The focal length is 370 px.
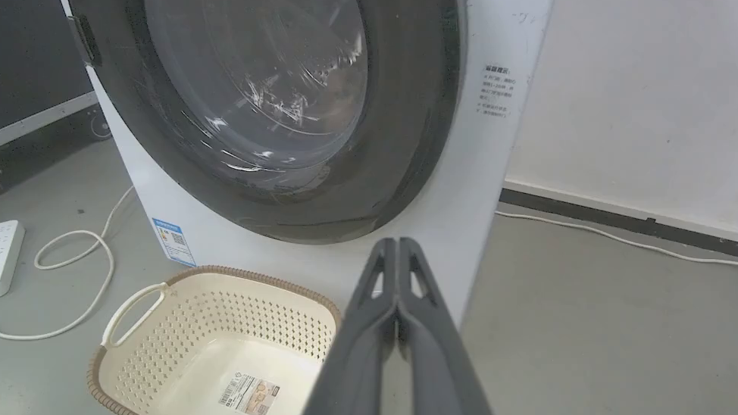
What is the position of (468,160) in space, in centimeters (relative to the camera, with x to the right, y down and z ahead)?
(10.9, -5.2, 40.3)

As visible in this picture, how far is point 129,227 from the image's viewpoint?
3.053ft

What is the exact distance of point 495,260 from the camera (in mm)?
847

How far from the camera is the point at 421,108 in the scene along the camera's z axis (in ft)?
1.12

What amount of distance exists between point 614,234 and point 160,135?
1009 mm

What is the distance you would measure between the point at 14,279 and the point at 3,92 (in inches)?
20.36

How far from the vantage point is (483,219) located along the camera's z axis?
43.8 centimetres

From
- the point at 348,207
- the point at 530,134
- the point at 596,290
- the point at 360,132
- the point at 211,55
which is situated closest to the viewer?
the point at 360,132

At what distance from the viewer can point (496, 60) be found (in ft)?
1.11

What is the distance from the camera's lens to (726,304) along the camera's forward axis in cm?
73.5

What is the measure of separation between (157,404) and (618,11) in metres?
1.08

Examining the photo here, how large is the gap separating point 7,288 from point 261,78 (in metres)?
0.74

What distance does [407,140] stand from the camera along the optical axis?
367mm

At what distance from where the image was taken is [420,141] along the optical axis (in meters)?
0.36

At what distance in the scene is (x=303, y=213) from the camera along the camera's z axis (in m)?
0.49

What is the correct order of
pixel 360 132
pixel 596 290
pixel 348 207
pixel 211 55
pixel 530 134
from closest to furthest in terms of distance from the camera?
pixel 360 132
pixel 348 207
pixel 211 55
pixel 596 290
pixel 530 134

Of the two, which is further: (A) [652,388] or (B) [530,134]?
(B) [530,134]

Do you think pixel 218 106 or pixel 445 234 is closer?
pixel 445 234

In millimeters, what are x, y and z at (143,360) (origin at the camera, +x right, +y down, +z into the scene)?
(-336, 227, 547)

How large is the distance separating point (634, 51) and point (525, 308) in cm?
56.8

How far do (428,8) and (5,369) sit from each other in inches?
34.04

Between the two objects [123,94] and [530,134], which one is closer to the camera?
[123,94]

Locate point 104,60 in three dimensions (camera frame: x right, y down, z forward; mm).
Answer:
(-341, -190, 494)
